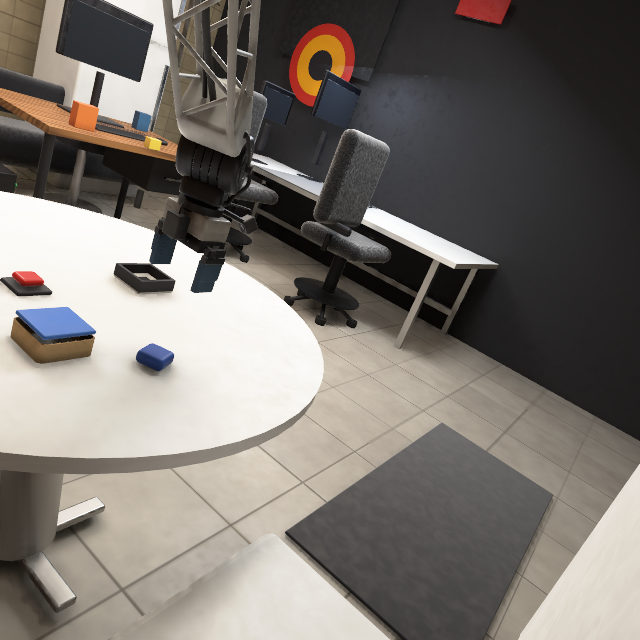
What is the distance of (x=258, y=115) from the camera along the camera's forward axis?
157.09 inches

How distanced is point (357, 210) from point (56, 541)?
2.689 m

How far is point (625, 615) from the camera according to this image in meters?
0.349

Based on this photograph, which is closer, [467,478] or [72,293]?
[72,293]

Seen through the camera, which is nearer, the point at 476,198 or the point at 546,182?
the point at 546,182

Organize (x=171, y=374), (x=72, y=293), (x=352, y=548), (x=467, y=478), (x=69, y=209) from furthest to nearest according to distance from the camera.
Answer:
(x=467, y=478) > (x=352, y=548) > (x=69, y=209) > (x=72, y=293) > (x=171, y=374)

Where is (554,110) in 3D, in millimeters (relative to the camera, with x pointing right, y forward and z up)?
(1827, 4066, 1633)

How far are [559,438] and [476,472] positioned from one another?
116.6 cm

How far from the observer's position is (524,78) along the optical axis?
13.665 feet

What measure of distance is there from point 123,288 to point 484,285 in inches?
150.60

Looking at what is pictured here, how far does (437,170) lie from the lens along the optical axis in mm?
4615

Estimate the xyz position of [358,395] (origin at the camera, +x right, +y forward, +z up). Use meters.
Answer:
(0.211, 2.859, -0.414)

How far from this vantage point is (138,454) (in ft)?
2.207

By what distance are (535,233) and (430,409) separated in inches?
79.37

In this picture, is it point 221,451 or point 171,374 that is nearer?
point 221,451

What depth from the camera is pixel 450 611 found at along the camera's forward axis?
1646 millimetres

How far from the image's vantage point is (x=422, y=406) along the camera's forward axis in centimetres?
304.1

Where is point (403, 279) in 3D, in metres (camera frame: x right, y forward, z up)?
(0.781, 4.878, 0.379)

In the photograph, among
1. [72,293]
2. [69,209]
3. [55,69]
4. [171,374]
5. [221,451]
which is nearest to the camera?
[221,451]

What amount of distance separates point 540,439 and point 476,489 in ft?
3.565

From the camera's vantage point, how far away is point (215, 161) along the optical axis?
2.414ft

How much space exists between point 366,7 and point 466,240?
7.692ft

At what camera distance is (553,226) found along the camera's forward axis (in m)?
4.138
